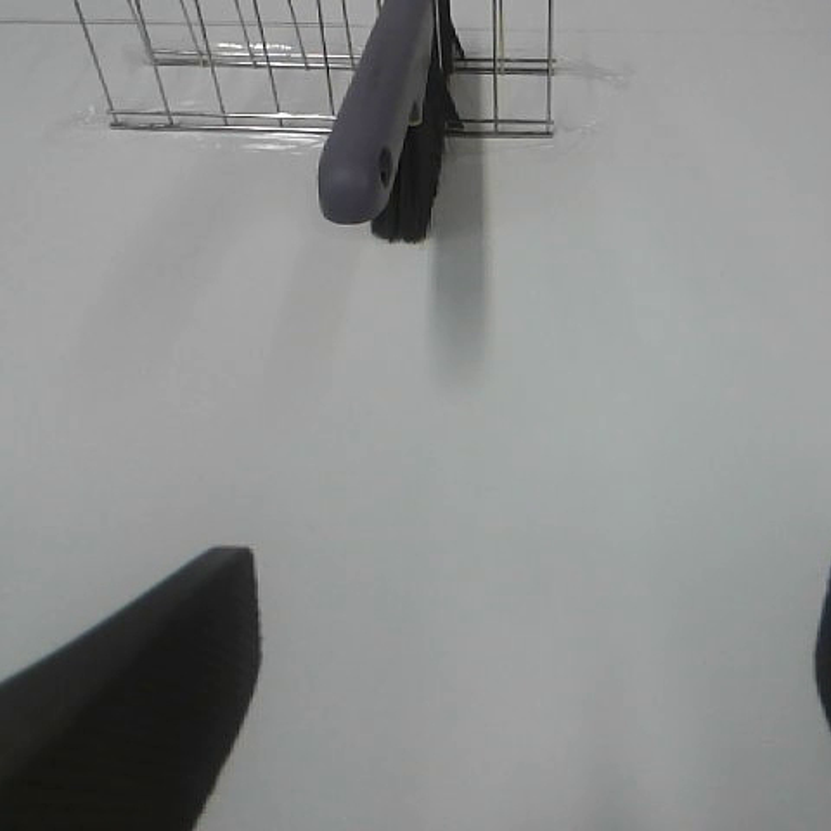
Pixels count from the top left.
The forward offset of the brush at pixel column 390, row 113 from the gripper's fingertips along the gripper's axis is 0.303 meters.
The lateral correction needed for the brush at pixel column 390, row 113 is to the left.
